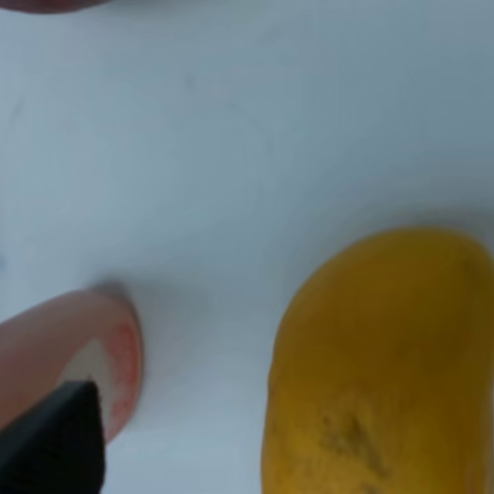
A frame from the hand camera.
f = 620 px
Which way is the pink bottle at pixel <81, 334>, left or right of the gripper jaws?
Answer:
left
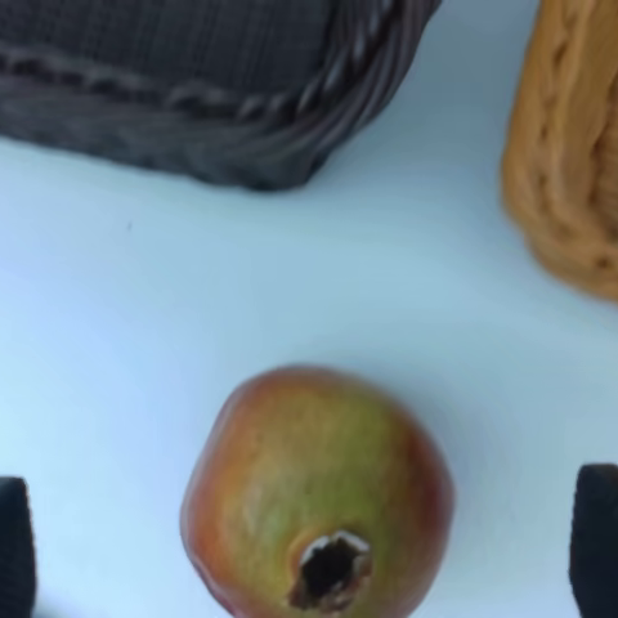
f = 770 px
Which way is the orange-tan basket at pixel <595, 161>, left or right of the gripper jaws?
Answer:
right
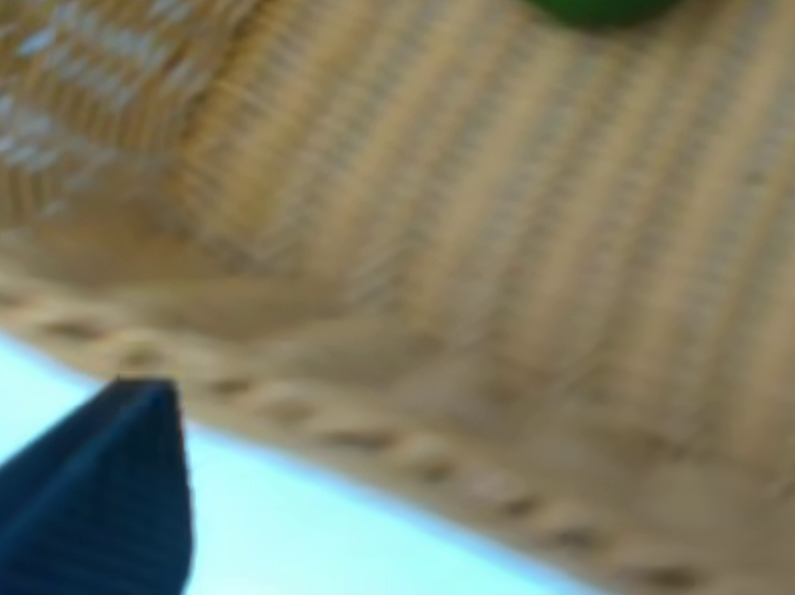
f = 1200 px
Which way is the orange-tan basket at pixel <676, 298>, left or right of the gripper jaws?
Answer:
right
